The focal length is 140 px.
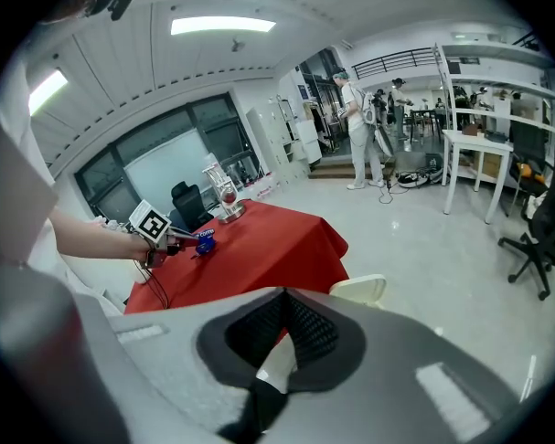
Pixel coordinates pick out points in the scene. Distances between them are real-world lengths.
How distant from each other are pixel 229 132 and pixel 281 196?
1.891 meters

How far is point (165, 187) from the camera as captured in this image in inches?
89.33

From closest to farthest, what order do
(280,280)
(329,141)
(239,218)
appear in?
(280,280), (239,218), (329,141)

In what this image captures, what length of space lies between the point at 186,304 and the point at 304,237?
1.138 ft

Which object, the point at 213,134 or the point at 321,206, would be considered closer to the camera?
the point at 321,206

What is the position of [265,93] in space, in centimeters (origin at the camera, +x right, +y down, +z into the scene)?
(-31.3, -298.8, 253.4)

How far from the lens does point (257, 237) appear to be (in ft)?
1.394

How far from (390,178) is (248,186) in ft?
8.543

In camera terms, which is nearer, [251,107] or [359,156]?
[359,156]

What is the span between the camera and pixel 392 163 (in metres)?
1.860

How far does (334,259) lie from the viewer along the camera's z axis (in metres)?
0.386

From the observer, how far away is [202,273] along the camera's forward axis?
0.376 metres

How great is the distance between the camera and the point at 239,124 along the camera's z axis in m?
2.707

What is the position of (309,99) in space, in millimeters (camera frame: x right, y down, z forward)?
(902, -3638, 3220)

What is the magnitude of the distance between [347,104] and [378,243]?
171.9 cm

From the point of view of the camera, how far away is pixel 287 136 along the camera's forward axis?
8.766ft

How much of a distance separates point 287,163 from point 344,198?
1556mm

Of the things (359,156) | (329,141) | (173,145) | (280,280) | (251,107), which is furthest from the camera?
(329,141)

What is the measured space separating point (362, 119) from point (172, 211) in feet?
10.511

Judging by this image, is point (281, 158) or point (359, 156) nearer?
point (359, 156)

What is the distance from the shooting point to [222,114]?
2.512 m

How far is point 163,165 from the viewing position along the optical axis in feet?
7.097

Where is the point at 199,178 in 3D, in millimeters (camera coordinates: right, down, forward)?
(-1610, -891, 2604)
